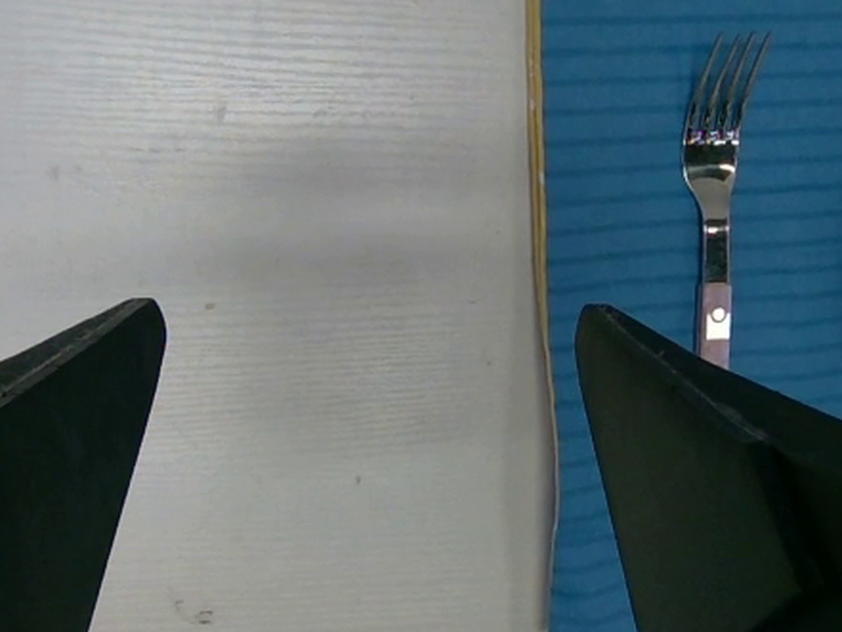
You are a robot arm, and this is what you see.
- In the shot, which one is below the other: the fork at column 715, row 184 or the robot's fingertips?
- the robot's fingertips
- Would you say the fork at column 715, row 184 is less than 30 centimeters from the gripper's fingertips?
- yes
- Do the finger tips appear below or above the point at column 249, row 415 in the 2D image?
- above
